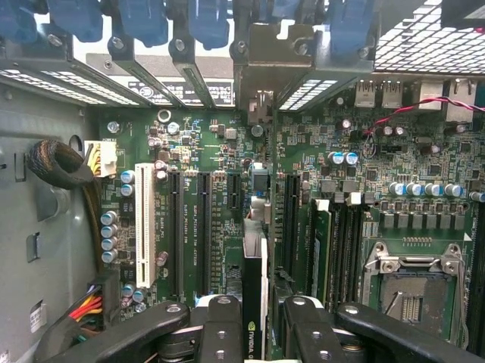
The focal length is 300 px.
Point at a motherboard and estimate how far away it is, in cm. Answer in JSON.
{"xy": [366, 215], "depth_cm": 21.6}
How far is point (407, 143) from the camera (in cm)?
21.1
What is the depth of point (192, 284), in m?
0.220
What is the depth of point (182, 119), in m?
0.208
